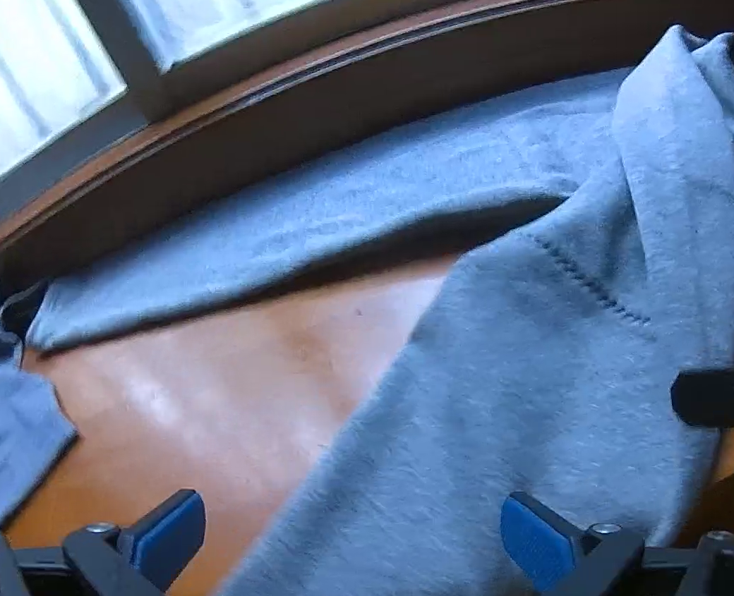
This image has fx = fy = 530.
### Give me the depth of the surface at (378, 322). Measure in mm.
301 millimeters

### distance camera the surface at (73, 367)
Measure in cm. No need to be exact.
40 centimeters

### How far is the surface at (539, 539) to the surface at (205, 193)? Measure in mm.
478 millimeters

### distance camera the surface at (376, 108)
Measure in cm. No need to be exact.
49 centimeters

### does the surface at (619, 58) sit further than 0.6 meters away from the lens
No

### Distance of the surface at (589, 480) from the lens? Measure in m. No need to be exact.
0.17 meters

